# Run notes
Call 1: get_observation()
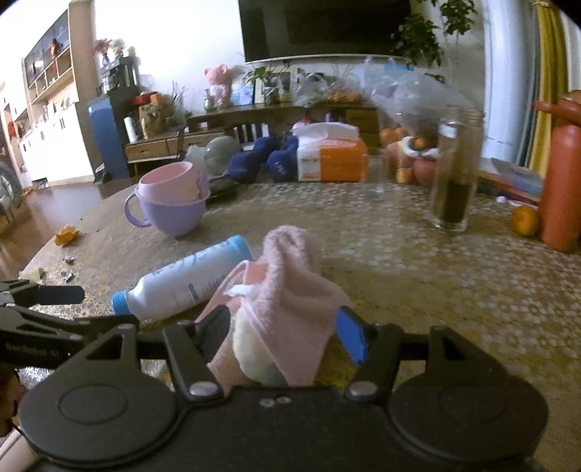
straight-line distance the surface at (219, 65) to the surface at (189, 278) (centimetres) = 213
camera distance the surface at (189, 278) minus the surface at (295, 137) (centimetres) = -34
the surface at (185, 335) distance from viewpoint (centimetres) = 8
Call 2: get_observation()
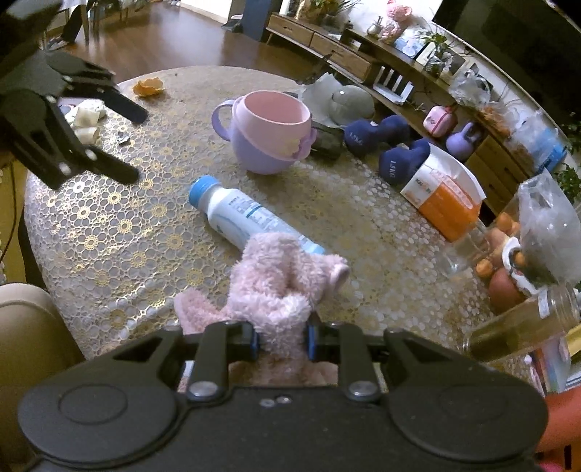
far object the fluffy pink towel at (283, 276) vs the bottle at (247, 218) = bottle
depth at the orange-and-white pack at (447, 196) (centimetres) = 36
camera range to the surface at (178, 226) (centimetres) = 29
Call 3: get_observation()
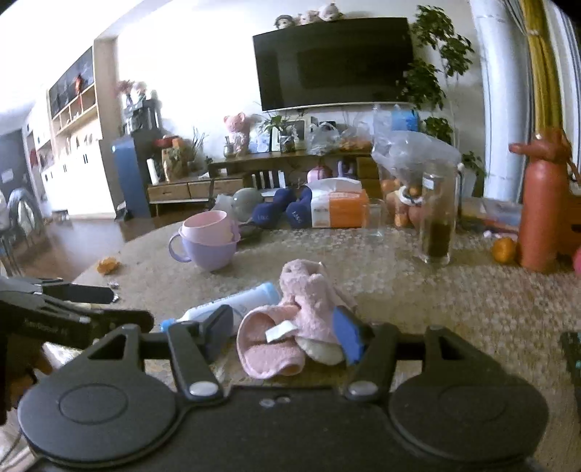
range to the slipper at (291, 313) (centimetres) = 29
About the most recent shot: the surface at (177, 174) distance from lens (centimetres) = 230
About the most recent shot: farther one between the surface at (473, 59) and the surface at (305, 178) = surface at (305, 178)
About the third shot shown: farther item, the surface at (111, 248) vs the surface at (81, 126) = surface at (81, 126)
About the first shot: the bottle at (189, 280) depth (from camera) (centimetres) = 25
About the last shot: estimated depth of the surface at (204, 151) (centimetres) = 232
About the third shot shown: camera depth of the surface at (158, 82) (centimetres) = 216
